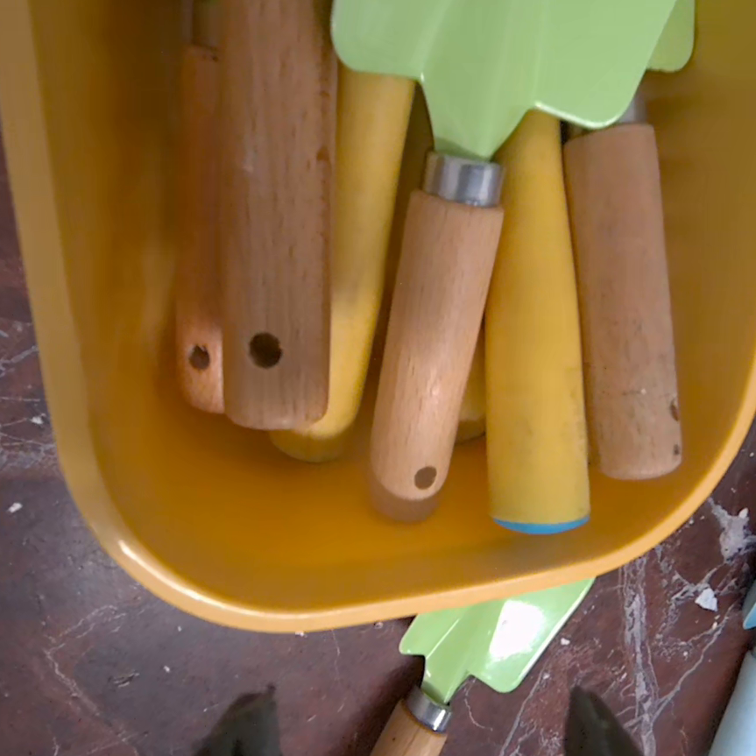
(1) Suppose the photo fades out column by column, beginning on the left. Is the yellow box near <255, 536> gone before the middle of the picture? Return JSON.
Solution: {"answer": "yes"}
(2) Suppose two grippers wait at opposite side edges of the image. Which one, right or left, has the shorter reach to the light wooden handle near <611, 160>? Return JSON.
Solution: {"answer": "right"}
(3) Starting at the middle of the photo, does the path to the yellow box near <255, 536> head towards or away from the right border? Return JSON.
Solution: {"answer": "away from"}
